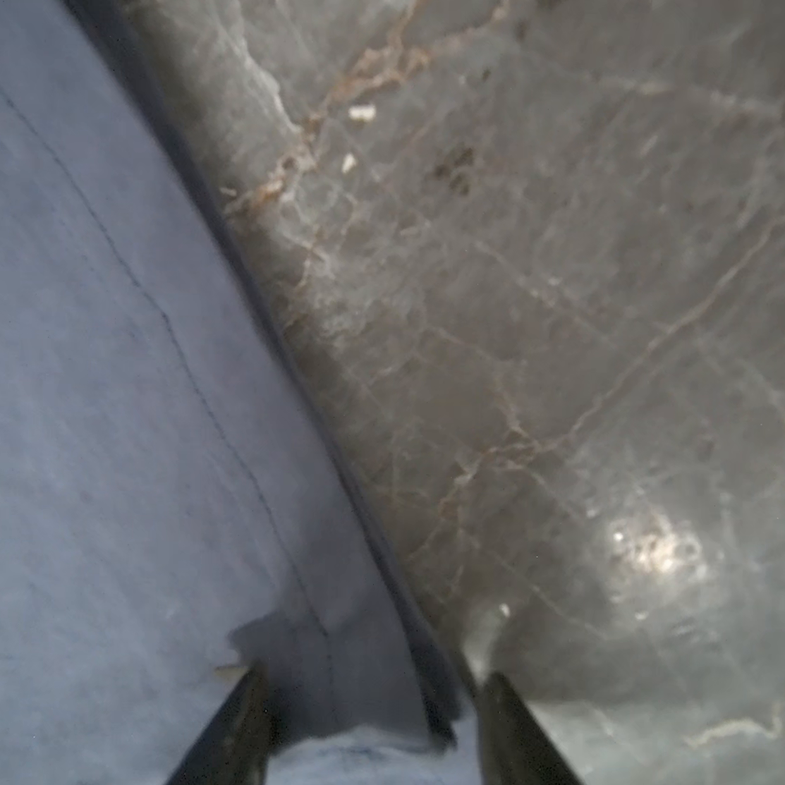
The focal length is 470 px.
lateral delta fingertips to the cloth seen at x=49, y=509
2.5 in to the left
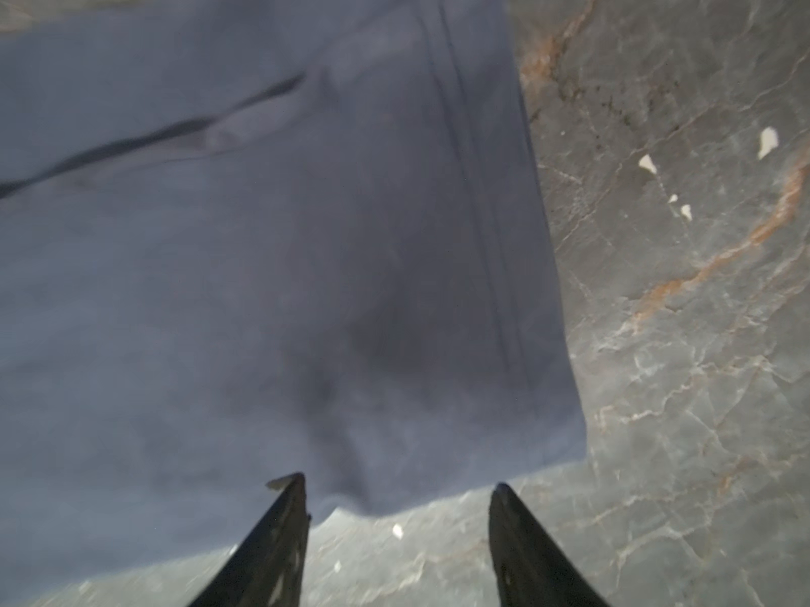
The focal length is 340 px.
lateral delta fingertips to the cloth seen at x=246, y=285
2.3 in to the left
